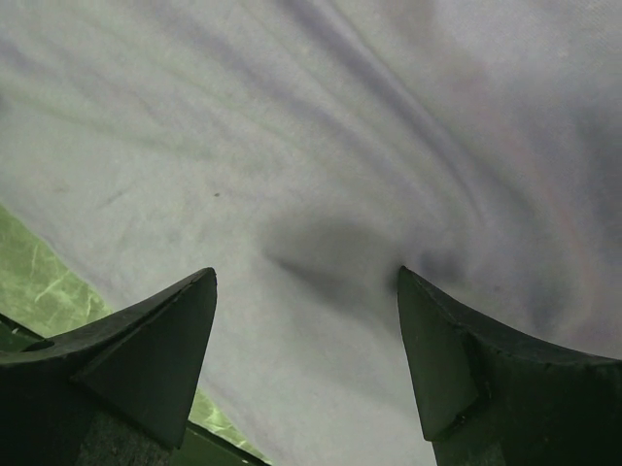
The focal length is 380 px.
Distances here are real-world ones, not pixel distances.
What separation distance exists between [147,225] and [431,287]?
14.0 centimetres

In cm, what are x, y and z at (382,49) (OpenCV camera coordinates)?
(2.1, -6.0, 12.6)

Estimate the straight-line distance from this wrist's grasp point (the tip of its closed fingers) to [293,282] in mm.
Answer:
27

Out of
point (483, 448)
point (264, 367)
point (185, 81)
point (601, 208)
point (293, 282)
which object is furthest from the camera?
point (264, 367)

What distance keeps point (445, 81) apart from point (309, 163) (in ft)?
0.186

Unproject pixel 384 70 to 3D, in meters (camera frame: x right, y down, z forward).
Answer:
(0.022, -0.054, 0.128)

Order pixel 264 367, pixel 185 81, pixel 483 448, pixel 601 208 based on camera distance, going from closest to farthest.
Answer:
pixel 483 448
pixel 601 208
pixel 185 81
pixel 264 367

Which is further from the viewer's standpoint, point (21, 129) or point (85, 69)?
point (21, 129)

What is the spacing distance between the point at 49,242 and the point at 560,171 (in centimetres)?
25.3

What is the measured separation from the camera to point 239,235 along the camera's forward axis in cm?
17.4

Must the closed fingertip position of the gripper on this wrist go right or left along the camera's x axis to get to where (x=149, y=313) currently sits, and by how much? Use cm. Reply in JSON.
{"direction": "left", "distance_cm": 3.8}

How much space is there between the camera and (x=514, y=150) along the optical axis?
12.6cm

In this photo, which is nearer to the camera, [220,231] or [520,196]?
[520,196]

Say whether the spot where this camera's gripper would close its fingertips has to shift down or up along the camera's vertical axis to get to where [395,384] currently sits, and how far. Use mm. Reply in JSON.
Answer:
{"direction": "down", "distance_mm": 55}

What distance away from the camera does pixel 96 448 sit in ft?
0.241

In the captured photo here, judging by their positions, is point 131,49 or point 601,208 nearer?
point 601,208

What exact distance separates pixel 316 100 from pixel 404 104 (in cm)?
3.2

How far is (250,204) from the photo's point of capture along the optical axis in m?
0.165

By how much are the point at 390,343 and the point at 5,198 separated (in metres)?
0.224

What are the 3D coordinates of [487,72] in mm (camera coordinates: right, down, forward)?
(53, -50, 119)

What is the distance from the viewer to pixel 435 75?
0.124 meters

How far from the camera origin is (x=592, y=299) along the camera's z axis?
0.453ft

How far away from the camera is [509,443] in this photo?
65 mm

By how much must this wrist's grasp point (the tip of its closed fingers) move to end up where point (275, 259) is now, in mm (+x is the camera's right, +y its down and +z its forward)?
(-14, -6, 24)

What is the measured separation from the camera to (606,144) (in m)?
0.118

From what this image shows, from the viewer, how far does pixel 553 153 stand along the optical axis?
0.123 meters

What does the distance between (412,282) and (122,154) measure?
142 millimetres
